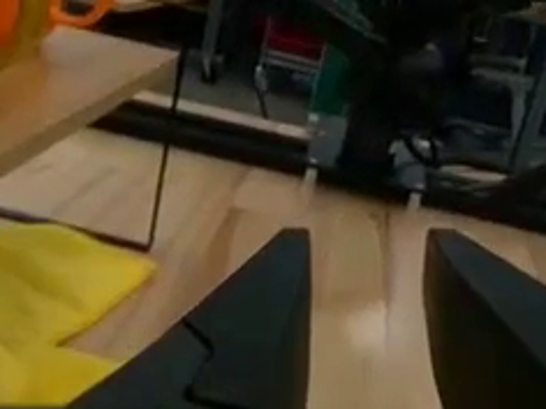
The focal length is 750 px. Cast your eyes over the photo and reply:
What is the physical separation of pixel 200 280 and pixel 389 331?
0.445 ft

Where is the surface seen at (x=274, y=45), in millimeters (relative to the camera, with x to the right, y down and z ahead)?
(10, -823, 3814)

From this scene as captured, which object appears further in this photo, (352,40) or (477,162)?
(477,162)

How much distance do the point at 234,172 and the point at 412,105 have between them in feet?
0.630

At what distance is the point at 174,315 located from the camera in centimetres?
48.3

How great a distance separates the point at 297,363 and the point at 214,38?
11.918 ft

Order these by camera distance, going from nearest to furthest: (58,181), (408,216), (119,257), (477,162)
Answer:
(119,257) < (58,181) < (408,216) < (477,162)

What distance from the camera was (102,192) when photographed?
0.643m

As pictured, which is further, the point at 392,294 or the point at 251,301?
the point at 392,294

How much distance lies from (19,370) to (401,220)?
17.74 inches

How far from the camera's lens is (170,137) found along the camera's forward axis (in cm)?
78.1

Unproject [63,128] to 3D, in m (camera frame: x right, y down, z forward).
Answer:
(-0.094, -0.035, 0.342)

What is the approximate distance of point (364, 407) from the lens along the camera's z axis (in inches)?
17.32

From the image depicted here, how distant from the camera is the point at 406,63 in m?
0.711

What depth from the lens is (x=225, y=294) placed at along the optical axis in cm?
8.3

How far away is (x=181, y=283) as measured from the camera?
1.712 feet

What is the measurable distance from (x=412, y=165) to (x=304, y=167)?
0.379ft

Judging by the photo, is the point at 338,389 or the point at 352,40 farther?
the point at 352,40

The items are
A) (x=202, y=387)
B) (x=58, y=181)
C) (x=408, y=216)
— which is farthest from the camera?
(x=408, y=216)

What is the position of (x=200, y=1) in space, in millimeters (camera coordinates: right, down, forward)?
(-244, -688, 2499)

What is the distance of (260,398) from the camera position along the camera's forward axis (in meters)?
0.063

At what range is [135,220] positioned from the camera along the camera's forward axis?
60.5 centimetres

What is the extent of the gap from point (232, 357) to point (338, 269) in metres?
0.531
